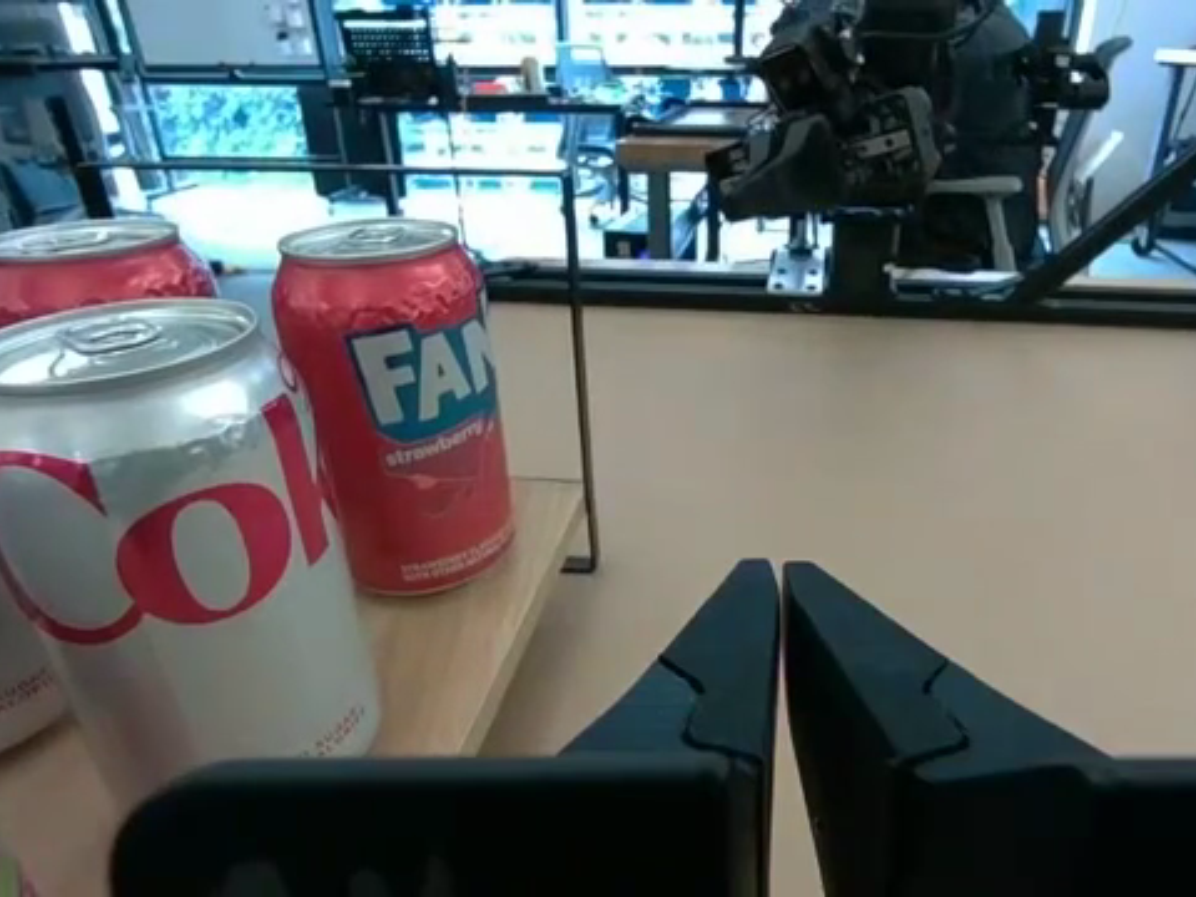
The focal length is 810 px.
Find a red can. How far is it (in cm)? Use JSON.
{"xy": [409, 397], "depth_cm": 25.1}
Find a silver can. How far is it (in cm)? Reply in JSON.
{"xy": [148, 539], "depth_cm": 15.6}
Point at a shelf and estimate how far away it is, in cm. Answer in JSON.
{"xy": [497, 654], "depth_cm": 26.5}
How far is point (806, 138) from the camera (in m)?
0.540
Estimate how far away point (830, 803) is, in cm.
8.1
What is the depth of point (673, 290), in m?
0.768
